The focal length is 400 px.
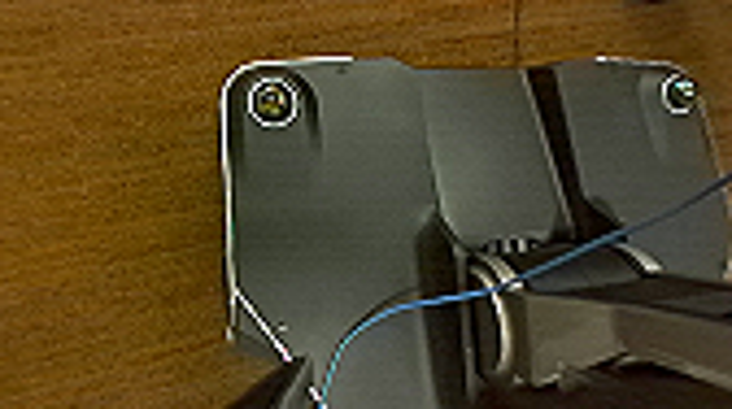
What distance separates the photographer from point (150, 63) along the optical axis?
0.665 metres

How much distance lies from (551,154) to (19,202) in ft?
2.575

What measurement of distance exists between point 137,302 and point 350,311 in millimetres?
420

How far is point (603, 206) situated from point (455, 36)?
432mm

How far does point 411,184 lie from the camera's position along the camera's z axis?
17.75 inches

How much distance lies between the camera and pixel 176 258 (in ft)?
2.170

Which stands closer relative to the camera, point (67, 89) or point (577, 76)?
point (577, 76)

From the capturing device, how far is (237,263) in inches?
15.89

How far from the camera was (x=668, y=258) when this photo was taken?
523 mm

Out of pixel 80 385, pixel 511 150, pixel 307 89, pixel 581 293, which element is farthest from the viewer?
pixel 80 385

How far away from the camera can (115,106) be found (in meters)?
0.647

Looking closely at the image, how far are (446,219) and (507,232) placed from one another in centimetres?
8.4

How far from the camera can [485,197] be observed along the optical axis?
0.496 meters

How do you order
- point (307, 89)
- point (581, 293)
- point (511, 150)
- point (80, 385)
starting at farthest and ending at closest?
point (80, 385), point (511, 150), point (307, 89), point (581, 293)

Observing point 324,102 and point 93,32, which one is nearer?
point 324,102

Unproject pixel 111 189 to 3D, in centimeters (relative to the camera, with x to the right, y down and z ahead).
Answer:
(-40.9, -2.5, 63.4)

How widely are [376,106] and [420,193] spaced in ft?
0.373

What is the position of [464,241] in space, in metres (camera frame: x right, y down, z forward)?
(0.117, 0.044, 0.470)

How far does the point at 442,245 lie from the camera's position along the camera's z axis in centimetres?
43.7

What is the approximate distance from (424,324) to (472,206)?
165 millimetres

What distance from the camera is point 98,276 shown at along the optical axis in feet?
2.038

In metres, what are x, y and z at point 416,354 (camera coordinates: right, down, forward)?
(0.050, 0.150, 0.394)
